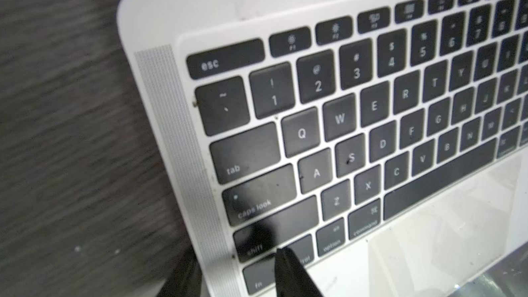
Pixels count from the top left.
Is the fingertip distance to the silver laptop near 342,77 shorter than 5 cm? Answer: Nope.
